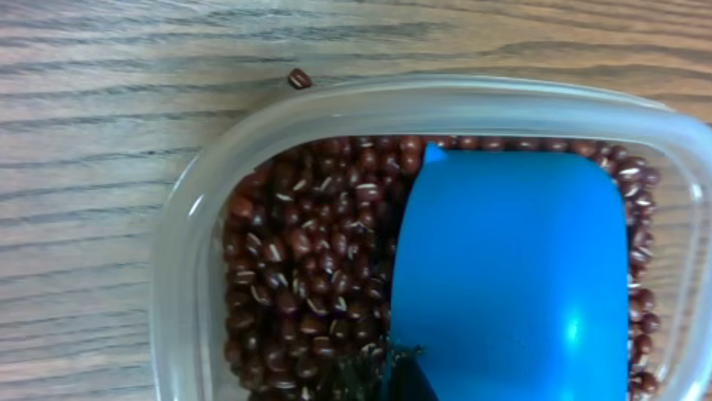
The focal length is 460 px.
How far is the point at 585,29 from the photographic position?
0.180 m

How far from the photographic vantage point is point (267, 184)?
0.126m

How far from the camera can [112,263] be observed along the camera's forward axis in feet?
0.529

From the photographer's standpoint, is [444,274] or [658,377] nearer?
[444,274]

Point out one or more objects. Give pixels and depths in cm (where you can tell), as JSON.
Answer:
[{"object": "blue scoop", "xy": [514, 296]}, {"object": "clear plastic tub", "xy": [186, 210]}, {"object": "red-brown beans", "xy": [304, 296], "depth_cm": 12.9}]

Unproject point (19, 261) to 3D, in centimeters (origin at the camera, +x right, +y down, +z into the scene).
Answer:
(-10.8, 2.0, 15.5)

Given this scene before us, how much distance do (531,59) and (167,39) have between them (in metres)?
0.131

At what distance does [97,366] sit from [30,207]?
2.36 inches

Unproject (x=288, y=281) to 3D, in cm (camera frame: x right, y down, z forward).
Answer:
(-1.8, 2.3, 12.9)

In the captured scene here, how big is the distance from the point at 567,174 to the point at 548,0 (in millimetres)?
92

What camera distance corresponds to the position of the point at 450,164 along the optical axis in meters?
0.127

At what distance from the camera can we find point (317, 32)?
158 millimetres

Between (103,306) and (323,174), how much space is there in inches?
3.81

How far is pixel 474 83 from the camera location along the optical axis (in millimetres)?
174

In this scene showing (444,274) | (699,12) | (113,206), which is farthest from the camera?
(699,12)

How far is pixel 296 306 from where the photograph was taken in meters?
0.128

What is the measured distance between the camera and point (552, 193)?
11.3 cm

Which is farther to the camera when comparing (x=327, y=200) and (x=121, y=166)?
(x=121, y=166)
